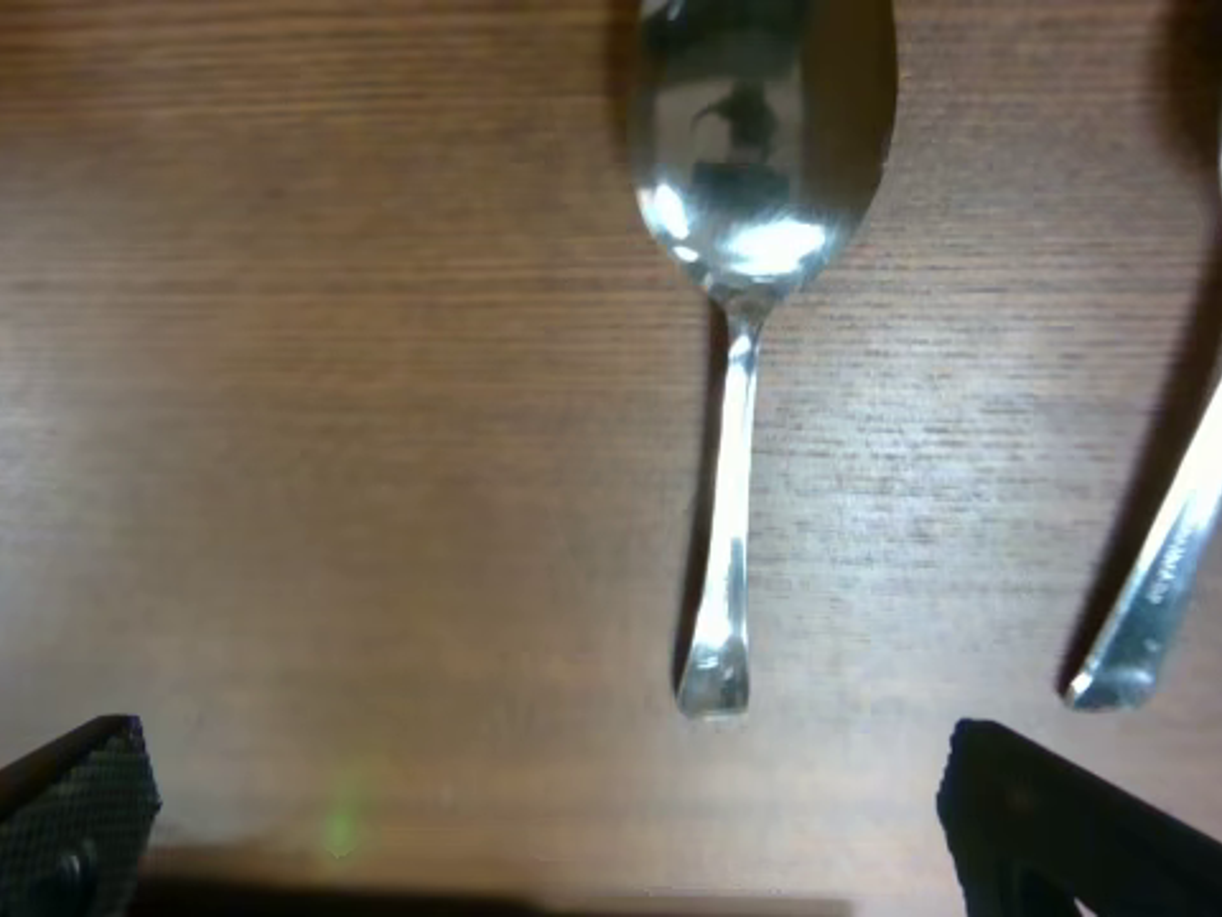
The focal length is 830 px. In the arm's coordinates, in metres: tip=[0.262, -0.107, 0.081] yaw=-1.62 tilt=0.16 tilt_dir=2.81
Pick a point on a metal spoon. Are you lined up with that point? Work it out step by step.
Metal spoon: pixel (762, 113)
Going straight down, the gripper lands at: (559, 384)
Error right in the picture ≈ 0.030 m
Error up in the picture ≈ 0.056 m
Picture right, in the arm's axes = (cos(yaw), sin(yaw)) = (cos(-1.62), sin(-1.62)) = (-0.049, -0.999)
Picture up, in the arm's axes = (-sin(yaw), cos(yaw)) = (0.999, -0.049)
Move = error right × picture right + error up × picture up = 0.030 × (-0.049, -0.999) + 0.056 × (0.999, -0.049) = (0.054, -0.033) m
Target = tip + move = (0.262, -0.107) + (0.054, -0.033) = (0.316, -0.140) m
Length of the move = √(0.054² + (-0.033)²) = 0.063 m
Lined up (within 0.02 m)? 0.063 ≥ 0.02, so no
